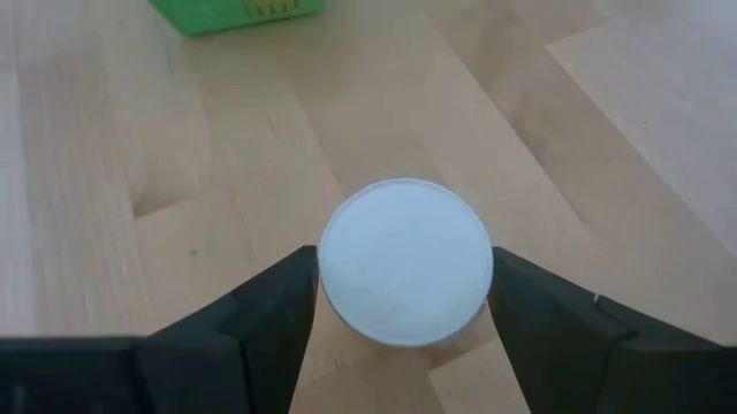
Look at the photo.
### I'd like to know the vertical offset, gripper frame, from my fingers' line to the white cap.
Up: 0.3 inches

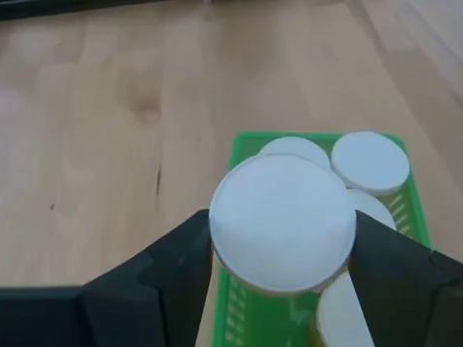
### I'd like to know the vertical offset, gripper frame, from my fingers' line to the white cap at pixel [282, 217].
Up: 0.4 inches

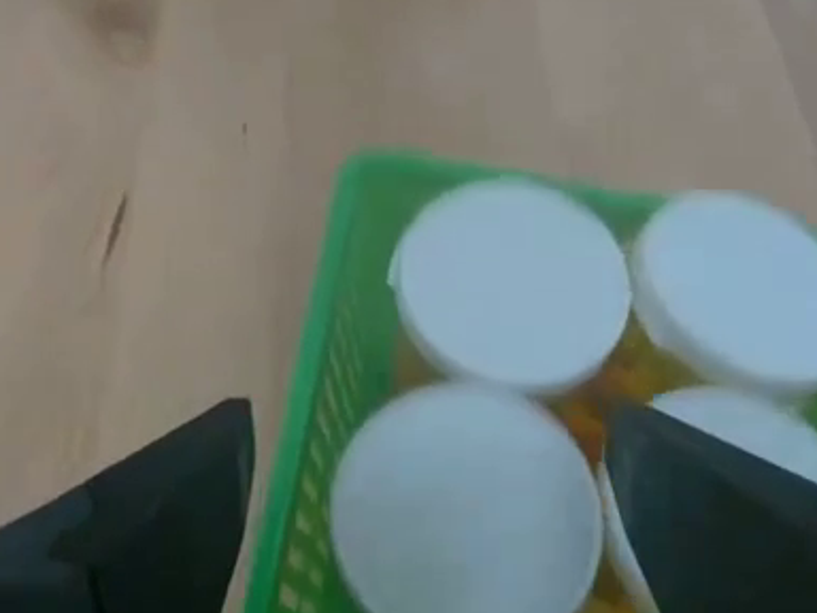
### I'd like to know the vertical offset, gripper frame, from my fingers' line to the white cap at pixel [464, 503].
Down: 0.4 inches

